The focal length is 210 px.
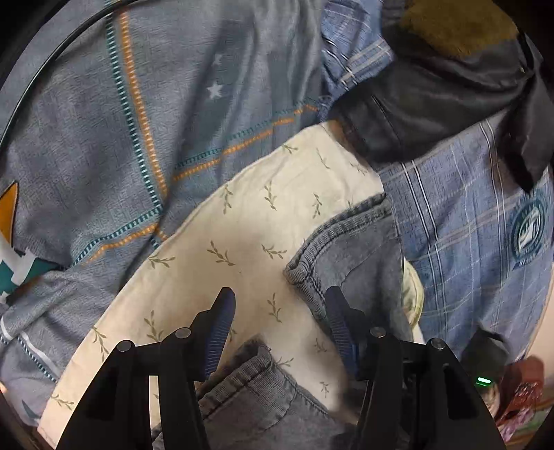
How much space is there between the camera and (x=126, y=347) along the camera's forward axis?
61 mm

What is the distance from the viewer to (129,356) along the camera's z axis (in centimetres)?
5.8

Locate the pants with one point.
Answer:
(350, 242)

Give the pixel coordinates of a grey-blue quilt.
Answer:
(138, 138)

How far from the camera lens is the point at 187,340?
2.74 inches

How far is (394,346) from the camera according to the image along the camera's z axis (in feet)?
0.204

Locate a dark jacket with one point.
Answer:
(432, 103)

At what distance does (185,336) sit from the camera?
0.071 metres

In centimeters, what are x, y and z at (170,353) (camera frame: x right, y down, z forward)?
(-3.9, 4.3, 6.1)

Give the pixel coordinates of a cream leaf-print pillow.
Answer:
(242,235)

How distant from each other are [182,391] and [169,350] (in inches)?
0.80

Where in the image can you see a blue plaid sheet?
(467,215)

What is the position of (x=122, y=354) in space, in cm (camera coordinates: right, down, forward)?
(-6.2, 4.7, 5.7)

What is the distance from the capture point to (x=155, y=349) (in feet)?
0.219

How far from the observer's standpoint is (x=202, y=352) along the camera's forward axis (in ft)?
0.222

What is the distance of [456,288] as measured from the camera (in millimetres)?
211
